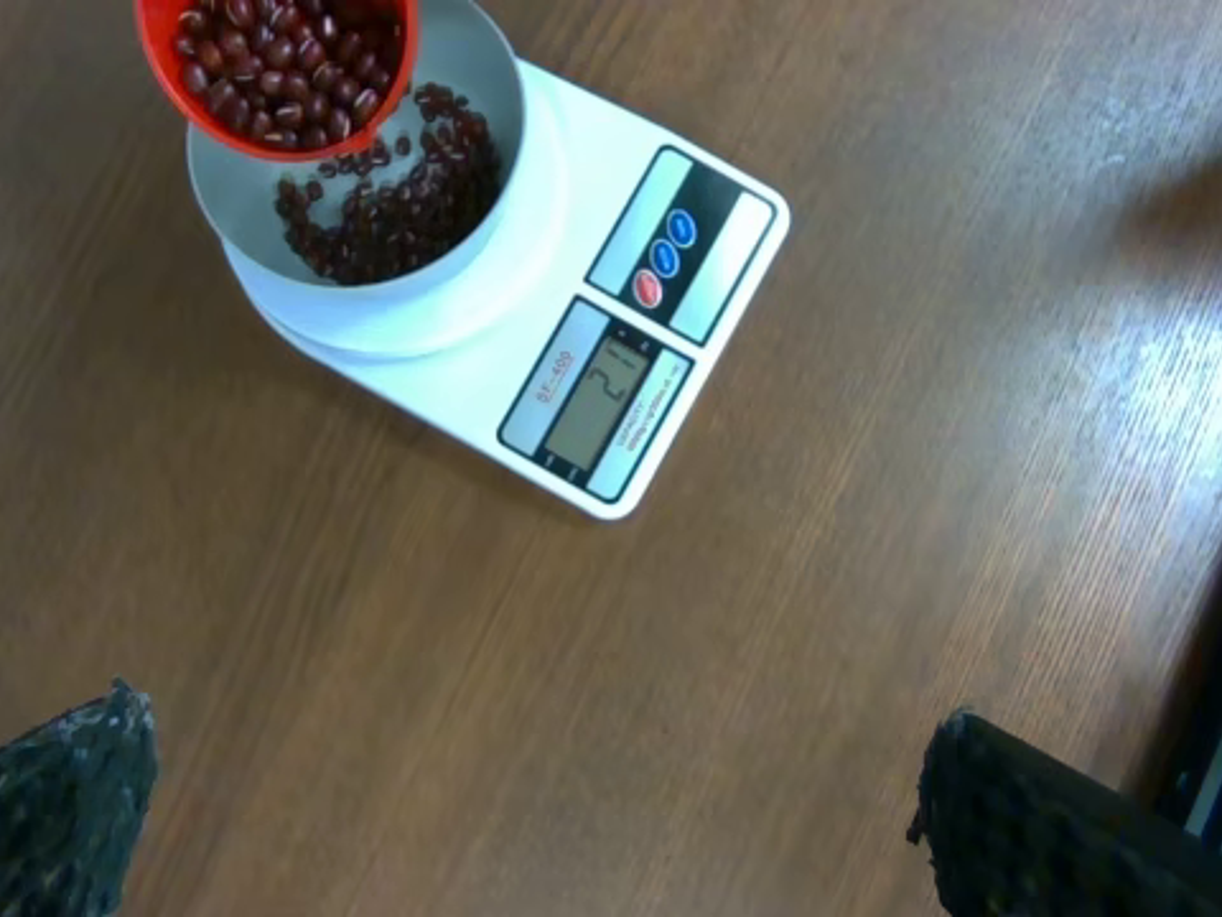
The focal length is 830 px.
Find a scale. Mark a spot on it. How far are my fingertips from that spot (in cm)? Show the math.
Where the fingertips would meet: pixel (543, 753), depth ≈ 9.5 cm
Scale: pixel (546, 355), depth ≈ 33.4 cm
Forward = object depth - fingertip depth = 33.4 - 9.5 = 23.9 cm
Right of the fingertips ≈ -0.1 cm
Down from the fingertips ≈ -7.6 cm
Total distance = √(forward² + right² + down²) = √(23.9² + (-0.1)² + (-7.6)²) = 25.1 cm
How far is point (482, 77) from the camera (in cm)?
31.2
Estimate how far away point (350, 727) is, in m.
0.341
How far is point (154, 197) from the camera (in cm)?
38.2
